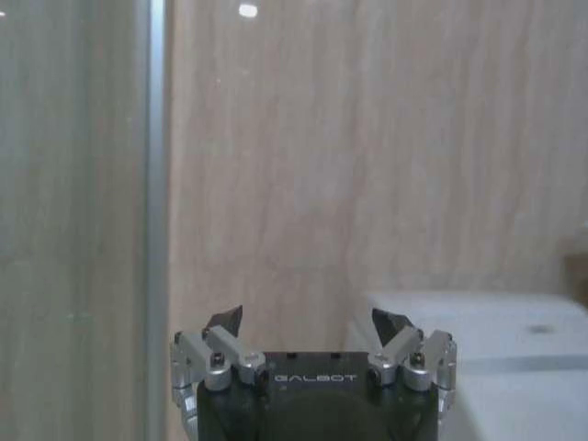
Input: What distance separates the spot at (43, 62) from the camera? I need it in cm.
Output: 45.9 cm.
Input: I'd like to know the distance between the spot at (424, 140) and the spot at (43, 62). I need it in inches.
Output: 27.3 in.
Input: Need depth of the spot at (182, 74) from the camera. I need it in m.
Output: 0.546 m.
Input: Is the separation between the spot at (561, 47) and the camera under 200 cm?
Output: Yes.
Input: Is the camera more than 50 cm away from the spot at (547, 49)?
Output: Yes.
